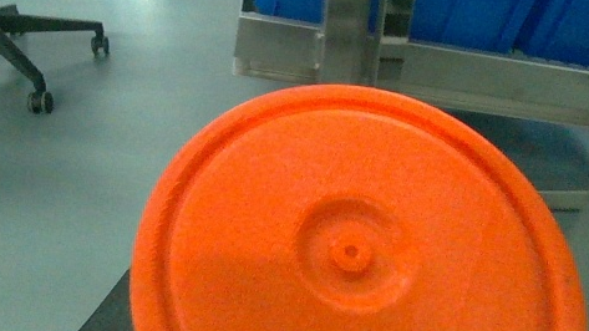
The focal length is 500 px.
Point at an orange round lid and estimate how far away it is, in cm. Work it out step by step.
Location: (339, 248)
Edges: (135, 245), (565, 245)
Span in pixels = 565 - 135 = 430 px
Actual span ≈ 5.6 cm
Distance from the camera = focal length * actual span / span in pixels = 500 * 5.6 / 430 = 6.5 cm
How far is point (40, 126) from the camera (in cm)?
119.9
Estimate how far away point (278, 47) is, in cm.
81.8
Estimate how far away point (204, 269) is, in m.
0.064
